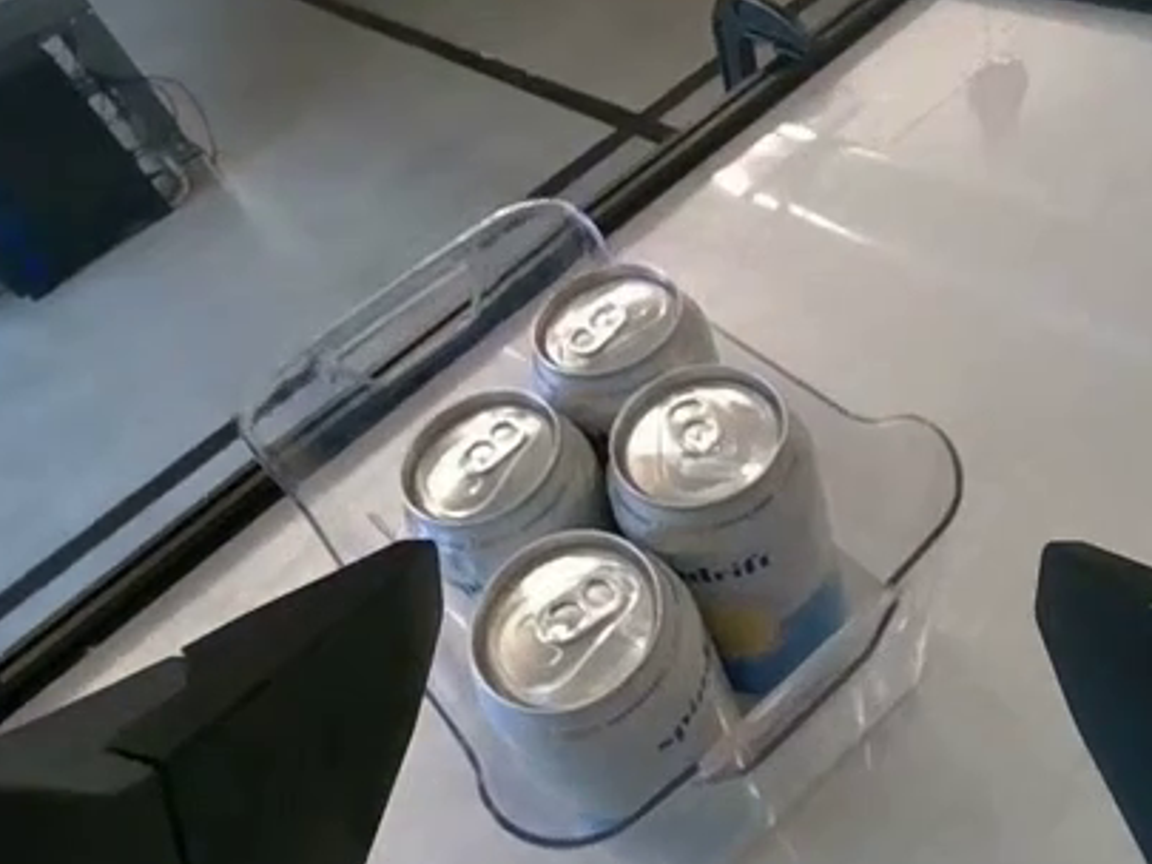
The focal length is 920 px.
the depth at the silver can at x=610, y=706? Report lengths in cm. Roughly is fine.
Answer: ~24 cm.
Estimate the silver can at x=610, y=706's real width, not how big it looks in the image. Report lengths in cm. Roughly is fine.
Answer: ~6 cm.
